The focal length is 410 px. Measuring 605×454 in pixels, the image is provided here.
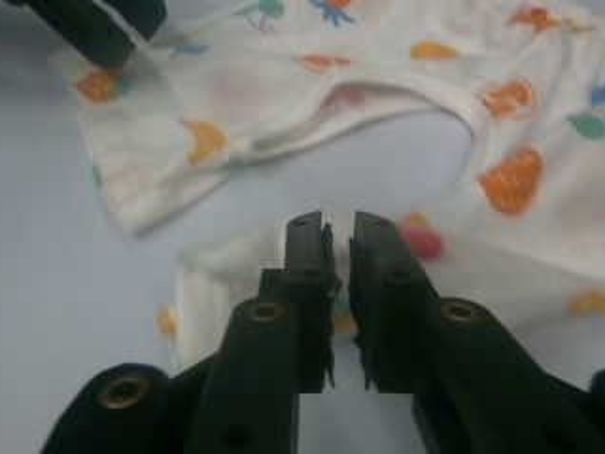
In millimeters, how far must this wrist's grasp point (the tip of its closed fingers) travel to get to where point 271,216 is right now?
65

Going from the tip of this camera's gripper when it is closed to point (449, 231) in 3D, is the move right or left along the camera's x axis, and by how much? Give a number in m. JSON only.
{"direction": "right", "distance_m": 0.050}

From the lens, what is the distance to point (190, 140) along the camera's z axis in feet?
0.643

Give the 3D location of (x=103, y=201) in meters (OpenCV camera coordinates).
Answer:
(-0.089, -0.011, 0.181)

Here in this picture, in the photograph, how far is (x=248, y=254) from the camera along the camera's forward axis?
157 millimetres

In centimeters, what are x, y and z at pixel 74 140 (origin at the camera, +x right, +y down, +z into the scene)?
(-11.3, -4.3, 20.0)

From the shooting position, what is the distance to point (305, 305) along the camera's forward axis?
0.261ft

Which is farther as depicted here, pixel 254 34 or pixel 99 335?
pixel 254 34

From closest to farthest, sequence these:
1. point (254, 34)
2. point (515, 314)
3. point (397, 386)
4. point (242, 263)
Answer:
point (397, 386) < point (515, 314) < point (242, 263) < point (254, 34)

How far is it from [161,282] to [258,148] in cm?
7.5

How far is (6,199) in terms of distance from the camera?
0.599ft

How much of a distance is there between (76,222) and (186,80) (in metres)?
0.096

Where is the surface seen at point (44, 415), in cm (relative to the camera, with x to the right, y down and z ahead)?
(-8.6, 6.3, 13.5)

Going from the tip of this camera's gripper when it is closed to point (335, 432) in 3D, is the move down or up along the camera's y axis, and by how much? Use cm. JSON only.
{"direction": "down", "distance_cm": 5.9}

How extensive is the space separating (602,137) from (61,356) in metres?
0.229

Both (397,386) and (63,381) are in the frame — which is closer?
(397,386)

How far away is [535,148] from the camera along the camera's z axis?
0.561 ft

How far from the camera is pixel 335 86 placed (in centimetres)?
20.1

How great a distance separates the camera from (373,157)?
0.622ft

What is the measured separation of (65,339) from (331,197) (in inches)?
4.61

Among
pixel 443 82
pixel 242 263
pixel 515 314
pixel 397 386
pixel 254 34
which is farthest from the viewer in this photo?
pixel 254 34

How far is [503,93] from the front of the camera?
0.197 meters

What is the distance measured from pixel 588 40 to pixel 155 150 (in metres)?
0.216

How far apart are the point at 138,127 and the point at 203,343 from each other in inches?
5.00

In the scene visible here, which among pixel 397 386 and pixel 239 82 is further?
pixel 239 82

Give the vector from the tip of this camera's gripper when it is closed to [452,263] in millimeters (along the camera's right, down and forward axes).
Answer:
(47, 7, 35)

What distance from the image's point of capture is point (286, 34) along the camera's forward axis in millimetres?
239
